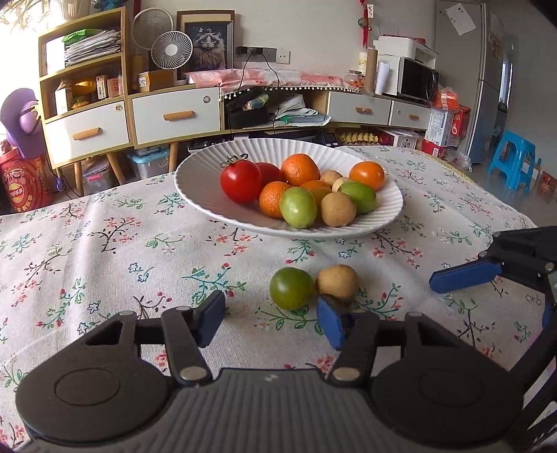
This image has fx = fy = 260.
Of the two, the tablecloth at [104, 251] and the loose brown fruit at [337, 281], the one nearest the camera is the loose brown fruit.
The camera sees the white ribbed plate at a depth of 190 millimetres.
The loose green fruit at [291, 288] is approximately 28 millimetres in width.
